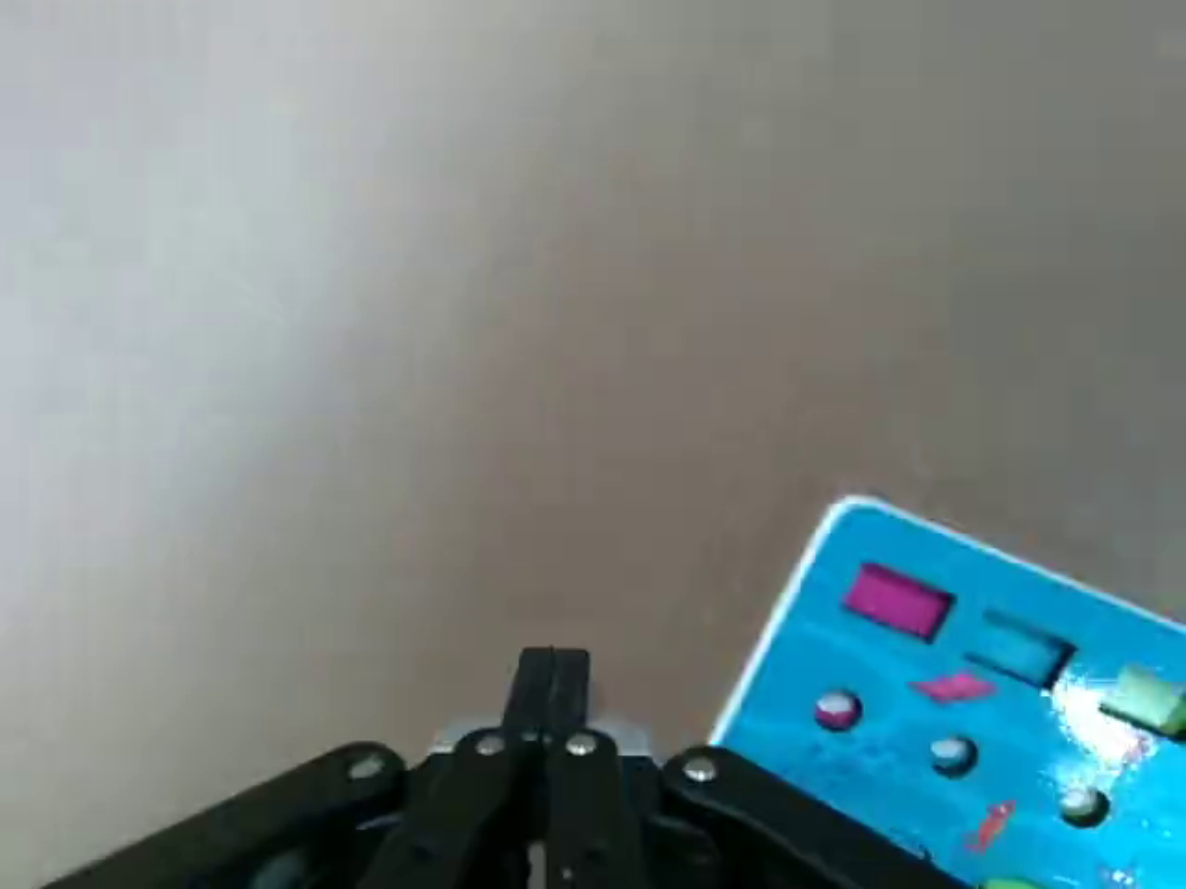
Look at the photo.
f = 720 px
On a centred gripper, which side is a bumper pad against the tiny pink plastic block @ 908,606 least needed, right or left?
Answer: left
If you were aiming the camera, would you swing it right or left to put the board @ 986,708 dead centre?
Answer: right
